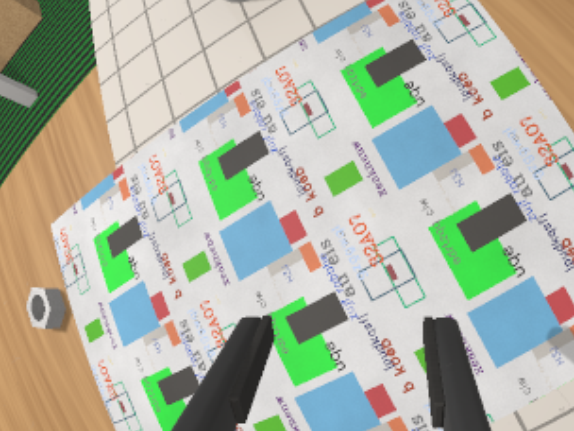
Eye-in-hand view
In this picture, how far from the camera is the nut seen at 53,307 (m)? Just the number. 0.269
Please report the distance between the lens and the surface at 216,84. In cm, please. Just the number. 25.0
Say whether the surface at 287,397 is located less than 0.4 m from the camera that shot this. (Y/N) Y
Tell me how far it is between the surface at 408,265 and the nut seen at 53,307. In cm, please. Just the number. 22.2
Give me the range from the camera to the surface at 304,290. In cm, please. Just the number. 21.2
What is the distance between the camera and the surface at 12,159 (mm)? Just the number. 1532
